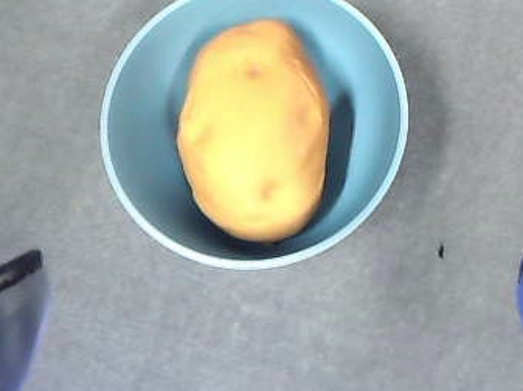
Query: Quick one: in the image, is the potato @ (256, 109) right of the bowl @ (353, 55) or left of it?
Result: left
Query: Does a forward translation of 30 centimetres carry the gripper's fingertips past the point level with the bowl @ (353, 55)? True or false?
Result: true
